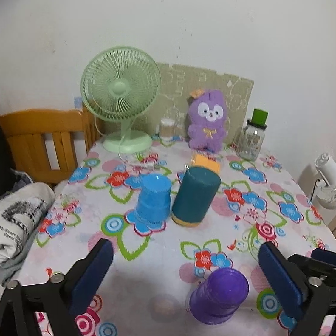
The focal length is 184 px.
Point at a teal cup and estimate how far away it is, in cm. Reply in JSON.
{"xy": [194, 198], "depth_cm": 30.9}
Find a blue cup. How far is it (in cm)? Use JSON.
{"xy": [153, 202], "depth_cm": 31.4}
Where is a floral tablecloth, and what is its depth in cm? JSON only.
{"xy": [158, 258], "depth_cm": 28.9}
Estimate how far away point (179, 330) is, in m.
0.196
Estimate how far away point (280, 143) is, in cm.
75.9
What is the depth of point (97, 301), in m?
0.207
